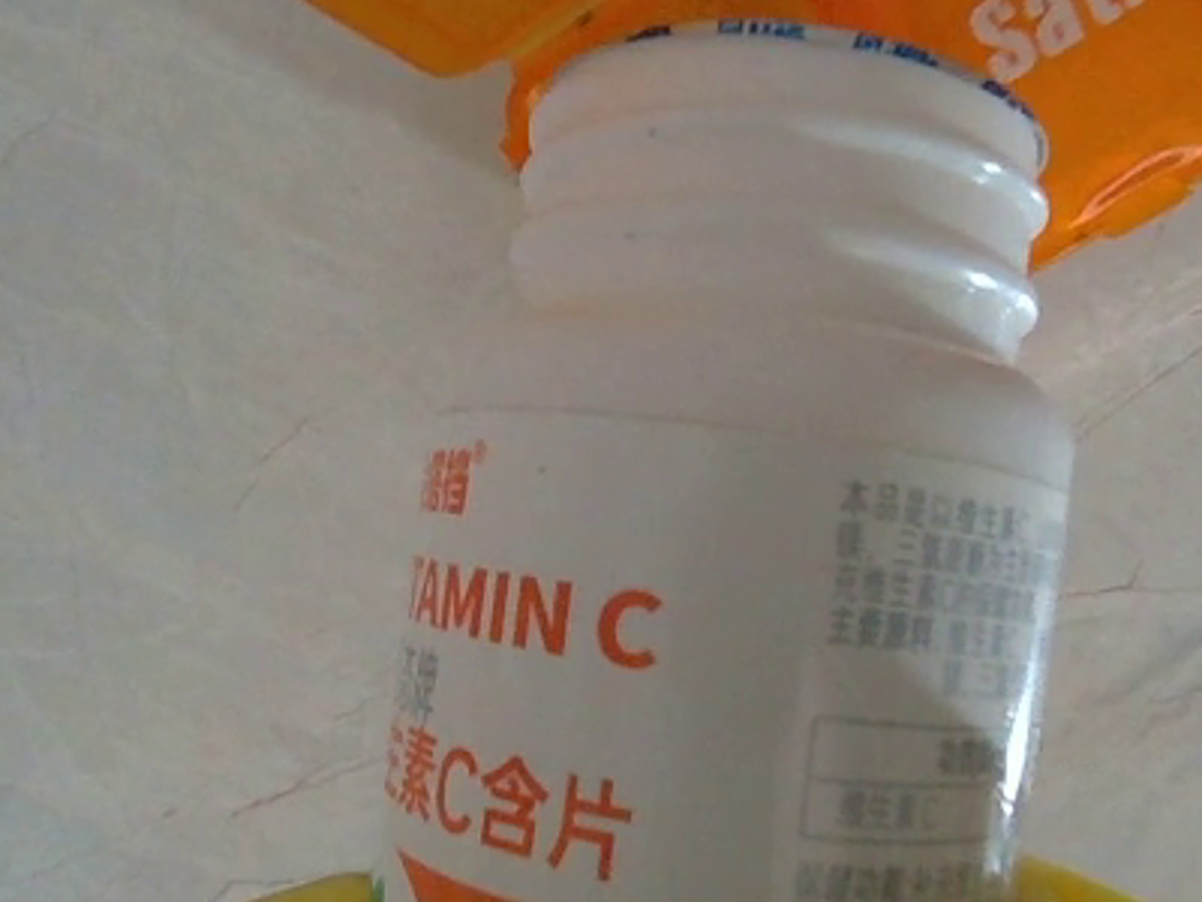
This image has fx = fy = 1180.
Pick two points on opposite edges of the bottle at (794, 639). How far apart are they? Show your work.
Physical size: about 4.1 cm
Endpoints: (411, 597), (1041, 666)
Apparent size = sqrt((1041 - 411)^2 + (666 - 597)^2) = 634 px
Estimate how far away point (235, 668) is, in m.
0.161
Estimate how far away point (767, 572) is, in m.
0.068
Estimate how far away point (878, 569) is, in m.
0.069
